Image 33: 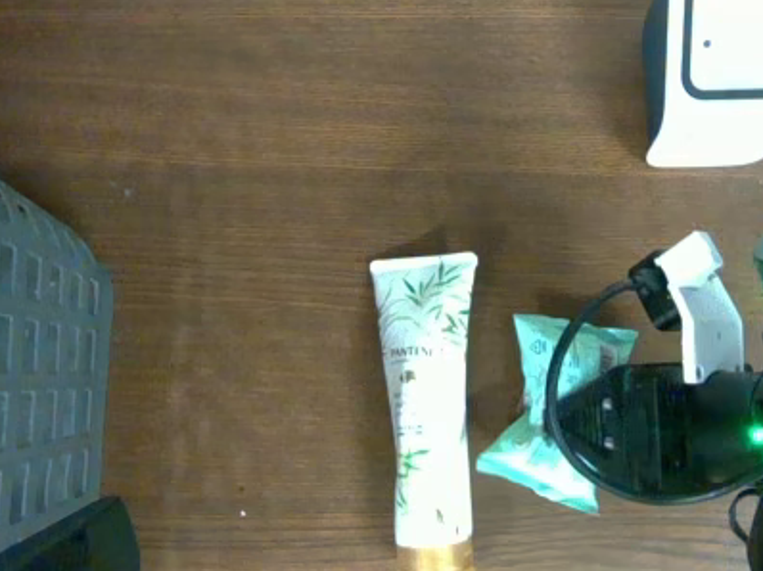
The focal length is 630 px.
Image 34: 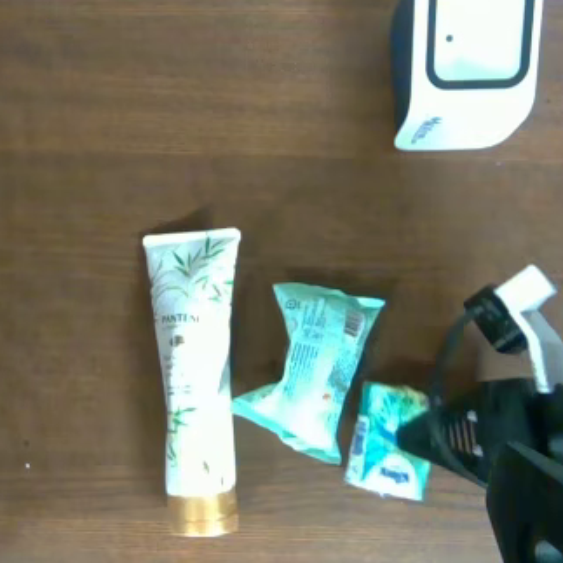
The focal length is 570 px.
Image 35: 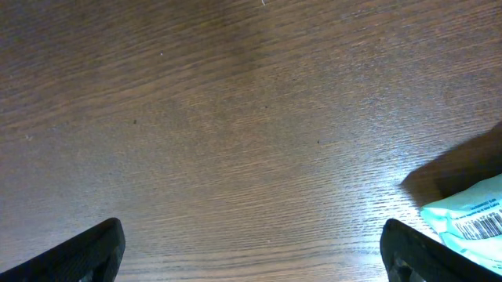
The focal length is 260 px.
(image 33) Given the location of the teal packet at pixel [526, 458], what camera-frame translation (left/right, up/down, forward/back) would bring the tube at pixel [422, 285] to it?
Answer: right 6.5 centimetres; down 10.7 centimetres; back 2.9 centimetres
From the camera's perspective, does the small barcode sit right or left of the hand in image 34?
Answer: right
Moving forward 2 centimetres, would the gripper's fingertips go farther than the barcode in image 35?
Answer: no
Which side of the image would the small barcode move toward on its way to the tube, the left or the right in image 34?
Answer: left
